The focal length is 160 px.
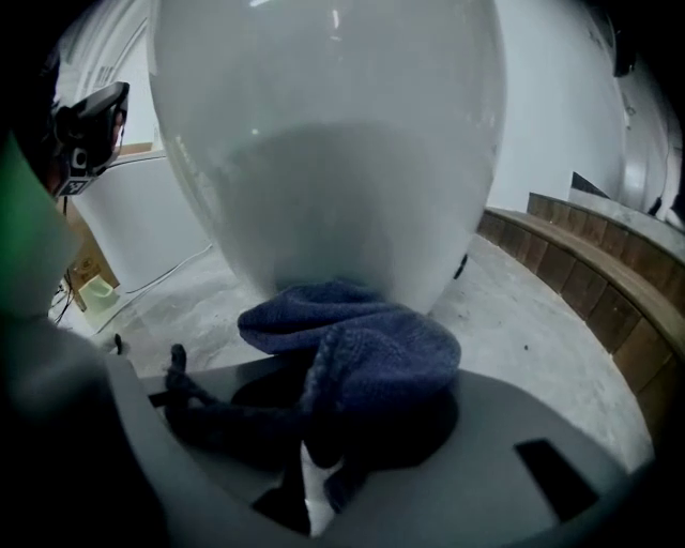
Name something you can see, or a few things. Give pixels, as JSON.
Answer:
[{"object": "blue cloth", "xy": [364, 349]}, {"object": "white toilet", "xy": [321, 149]}]

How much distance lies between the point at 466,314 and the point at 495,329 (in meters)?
0.050

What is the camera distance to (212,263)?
0.433 meters

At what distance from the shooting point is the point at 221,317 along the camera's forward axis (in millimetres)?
236

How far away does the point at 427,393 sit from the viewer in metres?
0.073

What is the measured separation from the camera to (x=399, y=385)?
76 millimetres

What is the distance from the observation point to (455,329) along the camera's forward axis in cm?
19.6

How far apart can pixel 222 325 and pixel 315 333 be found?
0.231 meters

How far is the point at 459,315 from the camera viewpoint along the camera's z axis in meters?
0.215

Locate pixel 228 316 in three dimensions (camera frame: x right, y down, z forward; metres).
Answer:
(-0.211, 0.078, 0.240)

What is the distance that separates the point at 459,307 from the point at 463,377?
188mm

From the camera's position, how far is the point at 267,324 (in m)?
0.105

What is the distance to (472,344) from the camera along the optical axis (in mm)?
171

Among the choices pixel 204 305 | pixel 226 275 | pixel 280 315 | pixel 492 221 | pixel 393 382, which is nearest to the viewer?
pixel 393 382

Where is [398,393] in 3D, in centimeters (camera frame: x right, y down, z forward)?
(2.7, 6.7, 7.4)

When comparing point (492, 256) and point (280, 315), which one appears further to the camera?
point (492, 256)

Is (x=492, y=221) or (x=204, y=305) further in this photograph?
(x=492, y=221)

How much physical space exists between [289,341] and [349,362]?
1.74 inches
